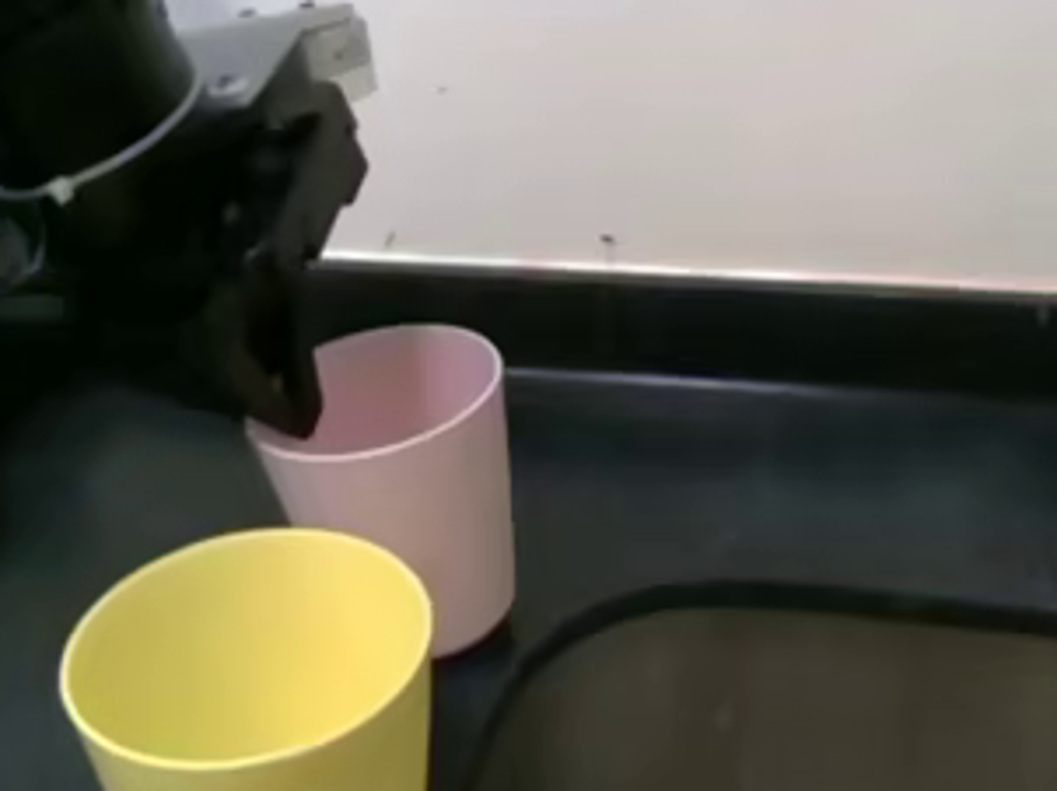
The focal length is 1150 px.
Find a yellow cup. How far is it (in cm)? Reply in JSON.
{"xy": [243, 666], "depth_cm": 27.7}
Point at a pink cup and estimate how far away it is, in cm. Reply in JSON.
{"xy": [397, 477], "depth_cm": 30.3}
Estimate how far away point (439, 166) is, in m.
0.509
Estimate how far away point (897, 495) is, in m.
0.426
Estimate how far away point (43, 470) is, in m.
0.470
